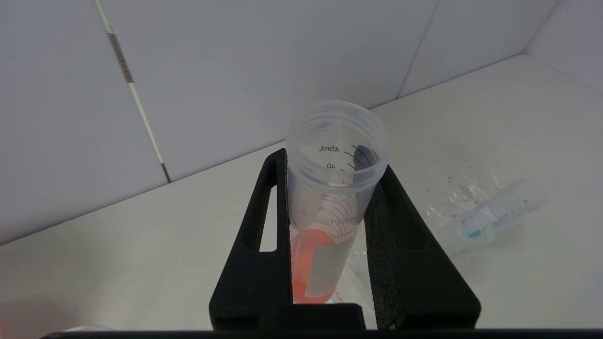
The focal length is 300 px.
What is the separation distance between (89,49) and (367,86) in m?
0.36

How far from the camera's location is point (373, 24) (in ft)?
1.25

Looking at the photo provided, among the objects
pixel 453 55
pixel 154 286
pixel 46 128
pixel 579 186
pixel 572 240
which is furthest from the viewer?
pixel 453 55

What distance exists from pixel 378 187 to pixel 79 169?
32.4 centimetres

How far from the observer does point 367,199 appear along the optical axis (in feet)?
0.34

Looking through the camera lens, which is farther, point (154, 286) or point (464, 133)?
point (464, 133)

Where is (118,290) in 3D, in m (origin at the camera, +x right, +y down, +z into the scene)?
(-0.185, 0.127, 0.309)

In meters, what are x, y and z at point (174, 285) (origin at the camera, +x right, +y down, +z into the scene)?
(-0.131, 0.125, 0.318)

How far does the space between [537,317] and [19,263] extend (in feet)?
1.82

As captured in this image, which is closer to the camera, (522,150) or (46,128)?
(46,128)

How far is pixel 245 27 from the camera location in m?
0.29

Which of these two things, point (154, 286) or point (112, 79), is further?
point (154, 286)

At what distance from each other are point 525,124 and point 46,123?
679 millimetres

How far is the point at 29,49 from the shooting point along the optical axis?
217mm

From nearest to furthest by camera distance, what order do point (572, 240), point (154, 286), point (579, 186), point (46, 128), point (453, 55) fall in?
point (46, 128) → point (154, 286) → point (572, 240) → point (579, 186) → point (453, 55)

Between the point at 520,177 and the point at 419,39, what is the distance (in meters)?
0.26

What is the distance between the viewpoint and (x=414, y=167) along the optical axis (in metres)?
0.45

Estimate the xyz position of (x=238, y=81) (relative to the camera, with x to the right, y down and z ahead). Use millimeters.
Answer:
(-66, -95, 336)

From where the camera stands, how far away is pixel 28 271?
309 millimetres

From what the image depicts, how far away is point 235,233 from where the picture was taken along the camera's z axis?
0.36 metres

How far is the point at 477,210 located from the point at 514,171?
0.20 m

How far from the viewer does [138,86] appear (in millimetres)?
281

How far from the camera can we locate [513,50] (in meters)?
0.66
